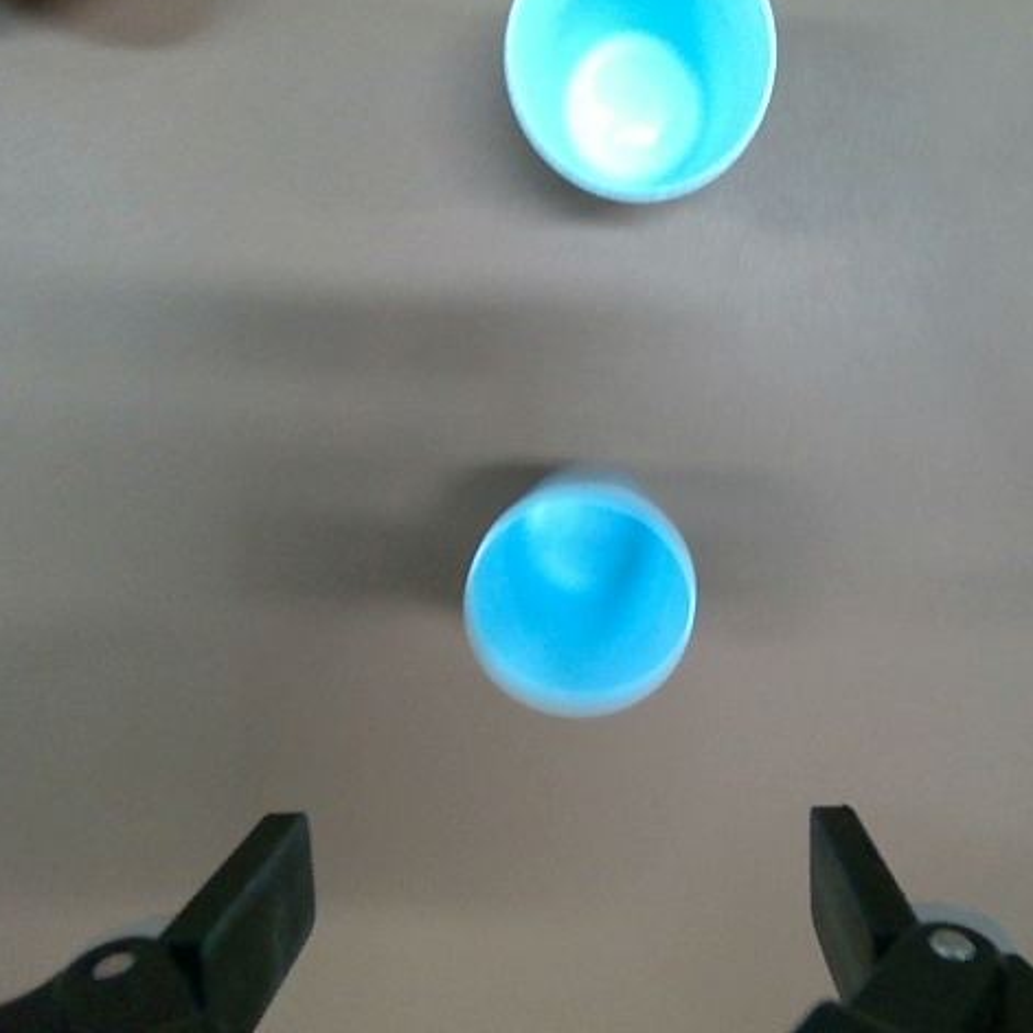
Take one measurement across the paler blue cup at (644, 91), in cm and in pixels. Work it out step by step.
True size ≈ 8.7 cm
Edges: (509, 91), (770, 91)
Size in the image = 770 - 509 = 261 px
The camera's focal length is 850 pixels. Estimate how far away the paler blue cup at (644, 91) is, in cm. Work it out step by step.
Distance from the camera = focal length · true size / size in the image = 850 · 8.7 / 261 = 28.3 cm
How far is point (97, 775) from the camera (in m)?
0.386
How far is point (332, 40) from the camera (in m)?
0.311
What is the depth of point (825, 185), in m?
0.325
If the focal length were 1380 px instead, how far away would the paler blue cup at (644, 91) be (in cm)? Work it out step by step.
Distance from the camera = focal length · true size / size in the image = 1380 · 8.7 / 261 = 46.0 cm
